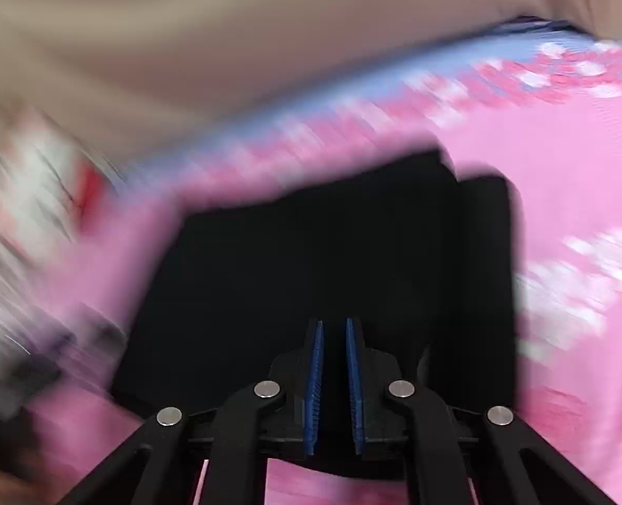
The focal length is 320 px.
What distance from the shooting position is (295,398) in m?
0.08

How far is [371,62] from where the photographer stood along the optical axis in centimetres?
36.4

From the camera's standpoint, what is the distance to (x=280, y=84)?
1.326 feet

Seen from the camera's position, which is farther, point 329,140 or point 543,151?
point 329,140

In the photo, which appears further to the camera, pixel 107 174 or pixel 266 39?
pixel 107 174

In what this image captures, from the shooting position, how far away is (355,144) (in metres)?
0.35

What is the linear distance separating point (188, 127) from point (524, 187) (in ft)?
1.73

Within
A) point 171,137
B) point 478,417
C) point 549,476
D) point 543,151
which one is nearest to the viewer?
point 549,476

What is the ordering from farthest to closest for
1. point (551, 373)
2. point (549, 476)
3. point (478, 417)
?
1. point (551, 373)
2. point (478, 417)
3. point (549, 476)

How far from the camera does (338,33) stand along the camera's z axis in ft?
1.01

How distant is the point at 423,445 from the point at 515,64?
1.441 ft

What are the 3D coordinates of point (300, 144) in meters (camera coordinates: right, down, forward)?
(-0.015, -0.141, 0.409)

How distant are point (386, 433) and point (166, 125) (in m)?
0.60

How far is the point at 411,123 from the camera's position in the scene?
0.33 m

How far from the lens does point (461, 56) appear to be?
0.35 meters

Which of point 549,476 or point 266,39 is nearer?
point 549,476

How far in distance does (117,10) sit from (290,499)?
500 mm

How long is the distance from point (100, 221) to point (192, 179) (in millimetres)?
332

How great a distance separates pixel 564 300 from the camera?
0.437ft

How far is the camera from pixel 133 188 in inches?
25.54

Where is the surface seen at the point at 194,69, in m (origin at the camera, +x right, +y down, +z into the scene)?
(-0.164, -0.247, 0.373)

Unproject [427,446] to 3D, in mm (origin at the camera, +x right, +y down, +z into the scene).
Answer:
(25, 43, 59)

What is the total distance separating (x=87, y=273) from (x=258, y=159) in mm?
399
